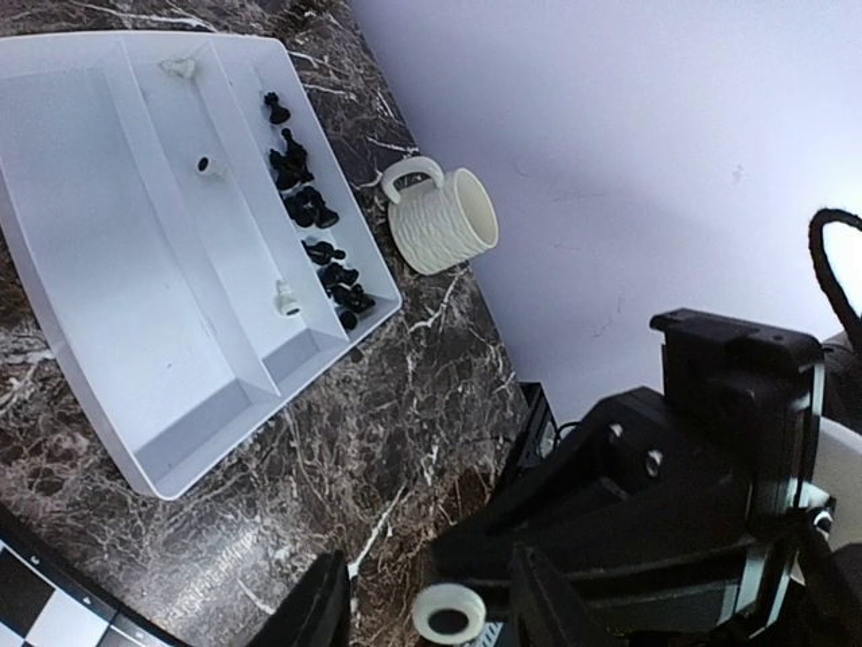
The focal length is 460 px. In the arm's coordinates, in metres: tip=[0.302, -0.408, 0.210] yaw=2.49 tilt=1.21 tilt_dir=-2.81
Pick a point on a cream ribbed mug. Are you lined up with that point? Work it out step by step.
Cream ribbed mug: pixel (441, 216)
Where the gripper would land, going straight down: (121, 528)
Error right in the picture: about 0.209 m
Error up in the picture: about 0.305 m
Picture right, in the arm's axes = (cos(yaw), sin(yaw)) = (cos(2.49), sin(2.49)) = (-0.795, 0.606)
Picture up, in the arm's axes = (-sin(yaw), cos(yaw)) = (-0.606, -0.795)
Move = error right * picture right + error up * picture up = 0.209 * (-0.795, 0.606) + 0.305 * (-0.606, -0.795) = (-0.351, -0.116) m
New position = tip + move = (0.302, -0.408) + (-0.351, -0.116) = (-0.049, -0.524) m
Length of the move = sqrt((-0.351)^2 + (-0.116)^2) = 0.370 m
Lined up (within 0.02 m)? 0.370 >= 0.02, so no
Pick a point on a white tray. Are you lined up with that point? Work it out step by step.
White tray: pixel (151, 263)
Where the gripper would land, going straight down: (121, 528)
Error right in the picture: about -0.016 m (as if seen from straight overhead; perspective puts the point's pixel right of the landing spot)
Error up in the picture: about 0.153 m
Picture right, in the arm's axes = (cos(yaw), sin(yaw)) = (cos(2.49), sin(2.49)) = (-0.795, 0.606)
Picture up, in the arm's axes = (-sin(yaw), cos(yaw)) = (-0.606, -0.795)
Move = error right * picture right + error up * picture up = -0.016 * (-0.795, 0.606) + 0.153 * (-0.606, -0.795) = (-0.080, -0.131) m
New position = tip + move = (0.302, -0.408) + (-0.080, -0.131) = (0.222, -0.539) m
Length of the move = sqrt((-0.080)^2 + (-0.131)^2) = 0.153 m
Lined up (within 0.02 m)? 0.153 >= 0.02, so no
